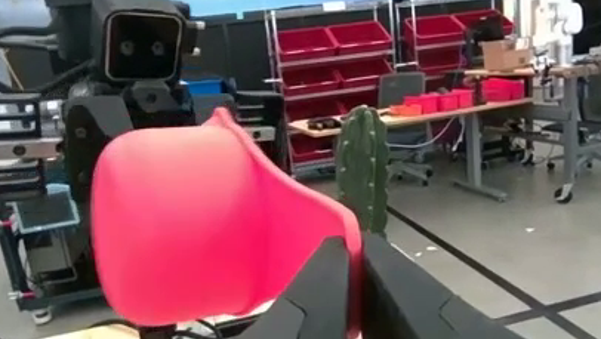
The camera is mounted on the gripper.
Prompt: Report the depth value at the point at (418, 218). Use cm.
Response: 356.5 cm

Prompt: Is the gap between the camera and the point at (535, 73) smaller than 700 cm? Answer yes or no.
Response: Yes

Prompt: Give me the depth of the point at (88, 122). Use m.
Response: 0.243 m

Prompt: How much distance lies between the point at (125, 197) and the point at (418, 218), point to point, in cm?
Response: 356.4 cm

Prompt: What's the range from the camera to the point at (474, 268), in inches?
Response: 106.0 in

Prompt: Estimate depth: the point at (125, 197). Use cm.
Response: 14.1 cm

